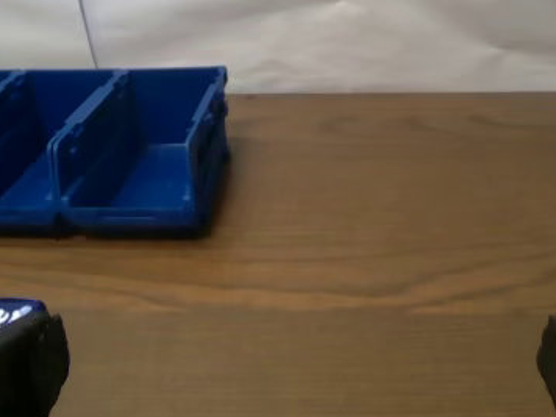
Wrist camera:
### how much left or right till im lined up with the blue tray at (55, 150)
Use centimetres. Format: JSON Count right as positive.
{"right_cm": -18}

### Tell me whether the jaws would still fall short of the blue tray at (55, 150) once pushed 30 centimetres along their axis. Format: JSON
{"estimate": false}

